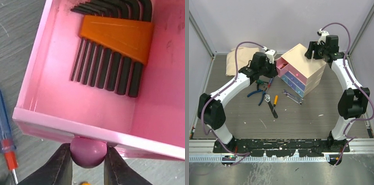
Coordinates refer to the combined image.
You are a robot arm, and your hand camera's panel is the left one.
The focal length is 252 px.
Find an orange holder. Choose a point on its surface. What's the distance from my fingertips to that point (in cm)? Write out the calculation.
Where the fingertips would meet: at (86, 150), depth: about 14.9 cm
Orange holder: at (114, 37), depth: about 17.0 cm
Ahead = object depth - fingertip depth = 17.0 - 14.9 = 2.1 cm
Right of the fingertips: about 1.9 cm
Down from the fingertips: about -7.4 cm
Straight-line distance = sqrt(ahead^2 + right^2 + down^2) = sqrt(2.1^2 + 1.9^2 + (-7.4)^2) = 7.9 cm
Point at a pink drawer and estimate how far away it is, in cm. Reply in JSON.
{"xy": [177, 63], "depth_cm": 13.5}
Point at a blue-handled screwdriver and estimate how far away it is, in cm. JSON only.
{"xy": [0, 117], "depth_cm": 30.5}
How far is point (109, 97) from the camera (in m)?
0.174
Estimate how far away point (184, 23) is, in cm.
13.6
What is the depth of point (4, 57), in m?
0.326
